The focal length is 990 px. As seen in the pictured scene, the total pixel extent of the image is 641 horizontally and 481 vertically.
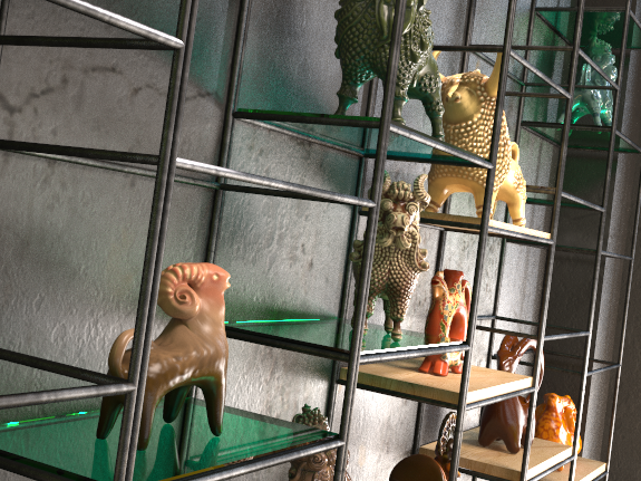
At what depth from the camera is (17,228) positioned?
116 cm

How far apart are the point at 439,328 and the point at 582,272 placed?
4.47 feet

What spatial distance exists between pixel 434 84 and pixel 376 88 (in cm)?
29

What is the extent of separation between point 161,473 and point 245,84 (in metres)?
0.71

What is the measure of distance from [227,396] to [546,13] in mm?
1764

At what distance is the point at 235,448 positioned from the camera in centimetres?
122

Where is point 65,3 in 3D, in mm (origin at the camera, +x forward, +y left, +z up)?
(804, 213, 197)

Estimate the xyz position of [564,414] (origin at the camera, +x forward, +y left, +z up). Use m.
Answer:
(2.98, -0.72, -0.51)

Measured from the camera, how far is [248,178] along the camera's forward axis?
109 centimetres

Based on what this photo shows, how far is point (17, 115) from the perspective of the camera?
1.13 m

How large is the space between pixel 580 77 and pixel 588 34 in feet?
0.48

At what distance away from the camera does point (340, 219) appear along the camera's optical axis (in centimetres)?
192

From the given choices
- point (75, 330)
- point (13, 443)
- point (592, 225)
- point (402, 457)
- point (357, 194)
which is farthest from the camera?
point (592, 225)

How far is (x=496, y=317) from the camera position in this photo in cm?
284

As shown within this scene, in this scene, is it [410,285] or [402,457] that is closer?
[410,285]

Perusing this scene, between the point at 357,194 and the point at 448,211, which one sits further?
the point at 448,211

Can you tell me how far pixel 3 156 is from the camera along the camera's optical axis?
113 cm

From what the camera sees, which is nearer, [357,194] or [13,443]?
[13,443]

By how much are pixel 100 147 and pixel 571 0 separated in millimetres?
2328

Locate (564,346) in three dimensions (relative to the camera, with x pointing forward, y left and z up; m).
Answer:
(3.28, -0.80, -0.34)

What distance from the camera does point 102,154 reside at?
39.4 inches

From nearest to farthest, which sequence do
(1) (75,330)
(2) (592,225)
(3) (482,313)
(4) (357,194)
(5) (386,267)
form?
(1) (75,330) → (5) (386,267) → (4) (357,194) → (3) (482,313) → (2) (592,225)

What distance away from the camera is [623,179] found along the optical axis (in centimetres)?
335
